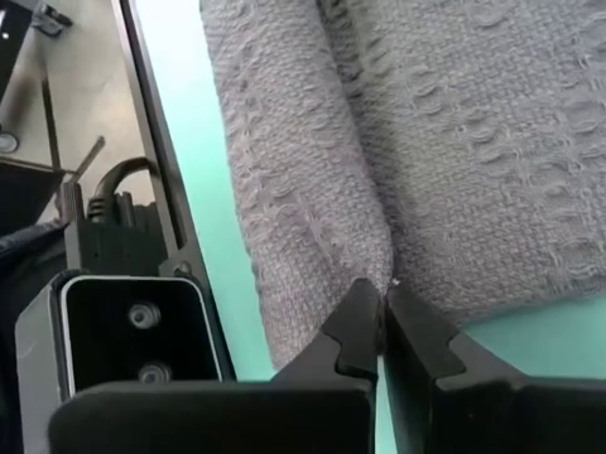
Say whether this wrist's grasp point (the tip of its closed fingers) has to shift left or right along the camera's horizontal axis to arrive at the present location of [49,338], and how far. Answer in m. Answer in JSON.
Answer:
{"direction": "left", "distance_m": 0.076}

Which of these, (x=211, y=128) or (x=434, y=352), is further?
(x=211, y=128)

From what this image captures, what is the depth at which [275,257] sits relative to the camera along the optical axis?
118mm

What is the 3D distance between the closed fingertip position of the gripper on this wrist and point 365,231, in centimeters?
1.8

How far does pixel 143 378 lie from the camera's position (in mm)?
105

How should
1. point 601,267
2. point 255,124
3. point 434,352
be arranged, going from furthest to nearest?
point 255,124, point 601,267, point 434,352

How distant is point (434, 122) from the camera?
115mm

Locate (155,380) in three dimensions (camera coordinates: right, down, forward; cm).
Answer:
(-3.8, 4.0, 10.7)

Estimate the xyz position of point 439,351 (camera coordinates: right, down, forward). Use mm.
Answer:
(22, 20, 64)

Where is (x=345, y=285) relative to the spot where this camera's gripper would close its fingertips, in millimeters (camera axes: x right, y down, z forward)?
(-7, -3, 2)

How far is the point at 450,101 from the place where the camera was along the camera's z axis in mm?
113

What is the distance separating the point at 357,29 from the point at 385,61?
0.054 ft

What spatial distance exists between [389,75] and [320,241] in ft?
0.185

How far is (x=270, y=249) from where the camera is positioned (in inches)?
4.69

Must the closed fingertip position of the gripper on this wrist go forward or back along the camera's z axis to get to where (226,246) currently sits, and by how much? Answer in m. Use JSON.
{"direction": "forward", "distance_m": 0.034}

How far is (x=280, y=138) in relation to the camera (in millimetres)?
122

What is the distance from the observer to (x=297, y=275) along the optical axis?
0.378 feet

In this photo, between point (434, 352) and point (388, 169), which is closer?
point (434, 352)

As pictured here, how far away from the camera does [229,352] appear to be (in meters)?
0.132

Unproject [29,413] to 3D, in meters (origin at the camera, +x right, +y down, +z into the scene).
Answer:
(-0.064, 0.044, 0.100)

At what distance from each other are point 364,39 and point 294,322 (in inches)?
3.60

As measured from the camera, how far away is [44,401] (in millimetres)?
96

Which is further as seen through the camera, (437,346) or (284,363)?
(284,363)

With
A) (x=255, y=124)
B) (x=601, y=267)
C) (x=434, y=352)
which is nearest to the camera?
(x=434, y=352)

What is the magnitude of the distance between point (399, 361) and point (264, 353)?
0.061 m

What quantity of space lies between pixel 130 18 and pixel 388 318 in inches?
7.62

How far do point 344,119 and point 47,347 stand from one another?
0.312 feet
